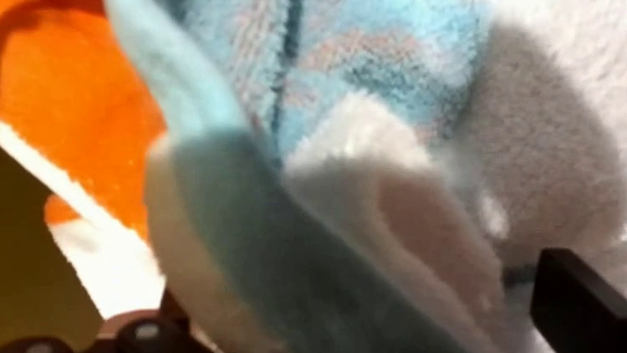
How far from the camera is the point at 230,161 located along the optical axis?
0.101 meters

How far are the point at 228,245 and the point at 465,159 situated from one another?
9.5cm

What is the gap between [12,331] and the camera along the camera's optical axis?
229mm

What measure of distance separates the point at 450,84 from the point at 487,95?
1.3cm

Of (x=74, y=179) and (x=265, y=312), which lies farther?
(x=74, y=179)

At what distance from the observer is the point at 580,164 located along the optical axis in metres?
0.173

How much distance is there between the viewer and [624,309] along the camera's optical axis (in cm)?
13.2

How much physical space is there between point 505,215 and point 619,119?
0.039 metres

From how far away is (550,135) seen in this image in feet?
0.573

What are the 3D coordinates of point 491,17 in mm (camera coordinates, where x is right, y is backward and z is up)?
(48, -175, 43)

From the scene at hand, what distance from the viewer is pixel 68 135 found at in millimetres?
186

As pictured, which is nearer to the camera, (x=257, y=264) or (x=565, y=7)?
(x=257, y=264)

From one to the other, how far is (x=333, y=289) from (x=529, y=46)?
0.107m

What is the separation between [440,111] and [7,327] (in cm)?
18.0

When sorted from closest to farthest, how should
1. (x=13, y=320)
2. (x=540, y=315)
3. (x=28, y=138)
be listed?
(x=540, y=315) < (x=28, y=138) < (x=13, y=320)

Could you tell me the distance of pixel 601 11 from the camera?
16.9 centimetres

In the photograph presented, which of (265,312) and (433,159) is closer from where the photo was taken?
(265,312)

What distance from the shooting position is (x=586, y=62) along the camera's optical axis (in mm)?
175

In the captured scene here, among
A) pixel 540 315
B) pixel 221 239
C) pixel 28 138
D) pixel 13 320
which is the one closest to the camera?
pixel 221 239

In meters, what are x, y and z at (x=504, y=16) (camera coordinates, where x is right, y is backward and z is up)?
(0.051, -0.175, 0.043)

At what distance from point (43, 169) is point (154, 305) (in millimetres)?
58

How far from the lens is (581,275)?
0.146 metres

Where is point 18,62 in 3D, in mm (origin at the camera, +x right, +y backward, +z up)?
(-93, -188, 36)
